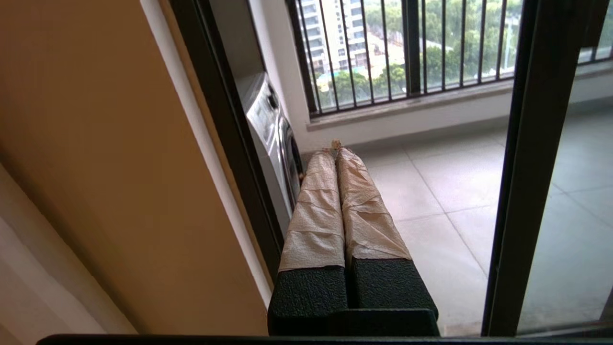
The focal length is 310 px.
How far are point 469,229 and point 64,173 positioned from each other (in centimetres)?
153.9

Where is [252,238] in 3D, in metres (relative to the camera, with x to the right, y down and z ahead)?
(-0.113, 0.127, 0.649)

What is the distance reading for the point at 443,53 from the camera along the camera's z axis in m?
2.105

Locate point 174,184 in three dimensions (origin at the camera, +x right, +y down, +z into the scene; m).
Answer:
(-0.203, 0.010, 0.476)

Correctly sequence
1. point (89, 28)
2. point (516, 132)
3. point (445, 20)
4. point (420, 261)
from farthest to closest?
1. point (445, 20)
2. point (420, 261)
3. point (516, 132)
4. point (89, 28)

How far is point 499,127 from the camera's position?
83.76 inches

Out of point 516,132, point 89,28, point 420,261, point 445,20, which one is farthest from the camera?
point 445,20

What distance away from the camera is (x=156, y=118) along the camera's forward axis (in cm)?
41.9

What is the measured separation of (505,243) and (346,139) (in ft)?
5.374

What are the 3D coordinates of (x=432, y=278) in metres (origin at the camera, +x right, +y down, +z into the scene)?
(0.529, 0.420, 1.290)

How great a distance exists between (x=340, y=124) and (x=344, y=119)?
1.84 inches

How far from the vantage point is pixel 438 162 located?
6.421 feet

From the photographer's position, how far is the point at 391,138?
2.278 meters

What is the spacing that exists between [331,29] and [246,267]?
72.28 inches

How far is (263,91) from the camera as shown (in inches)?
43.66

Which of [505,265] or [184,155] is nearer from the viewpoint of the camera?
[184,155]

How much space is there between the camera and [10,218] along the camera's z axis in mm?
424

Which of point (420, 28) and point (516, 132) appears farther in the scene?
point (420, 28)

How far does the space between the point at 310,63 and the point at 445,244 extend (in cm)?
142.7

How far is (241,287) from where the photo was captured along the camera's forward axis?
0.612 meters

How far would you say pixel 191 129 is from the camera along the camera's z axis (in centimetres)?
43.1

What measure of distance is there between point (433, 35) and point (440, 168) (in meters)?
0.902

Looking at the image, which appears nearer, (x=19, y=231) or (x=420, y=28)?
(x=19, y=231)
